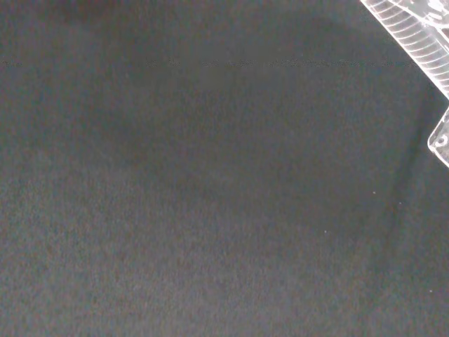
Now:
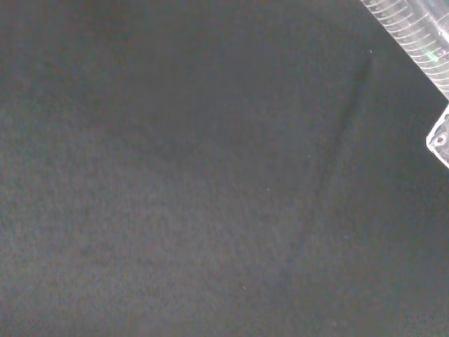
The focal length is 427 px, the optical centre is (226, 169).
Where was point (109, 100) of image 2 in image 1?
[145, 139]
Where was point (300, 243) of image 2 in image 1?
[373, 299]
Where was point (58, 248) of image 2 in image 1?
[94, 299]
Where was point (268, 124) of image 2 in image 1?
[320, 157]
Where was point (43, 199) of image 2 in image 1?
[80, 244]
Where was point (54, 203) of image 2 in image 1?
[91, 249]
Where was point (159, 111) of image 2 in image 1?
[198, 148]
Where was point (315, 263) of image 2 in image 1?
[394, 326]
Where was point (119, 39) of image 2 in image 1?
[155, 77]
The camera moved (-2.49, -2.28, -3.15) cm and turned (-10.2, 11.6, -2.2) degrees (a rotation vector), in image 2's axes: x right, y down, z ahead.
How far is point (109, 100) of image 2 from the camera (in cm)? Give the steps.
In image 1: (145, 139)
Lens distortion: small
Corrected for the turn = (145, 139) rotated by (10.2, -11.6, 2.2) degrees = (49, 51)
Parallax in x = 49 - 109 = -60 px
Pixels from centre = 49 - 226 = -177 px
Depth = (focal length × move right - pixels from centre × move ahead) / parallax = (427 × (-2.49) - (-177) × (-3.15)) / (-60) = (-1063.23 - 557.55) / (-60) = -1620.78 / (-60) = 27.0 cm
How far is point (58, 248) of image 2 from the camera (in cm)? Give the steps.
In image 1: (94, 299)
Lens distortion: small
Corrected for the turn = (94, 299) rotated by (10.2, -11.6, 2.2) degrees = (-5, 220)
Parallax in x = -5 - 58 = -63 px
Pixels from centre = -5 - 226 = -231 px
Depth = (focal length × move right - pixels from centre × move ahead) / parallax = (427 × (-2.49) - (-231) × (-3.15)) / (-63) = (-1063.23 - 727.65) / (-63) = -1790.88 / (-63) = 28.4 cm
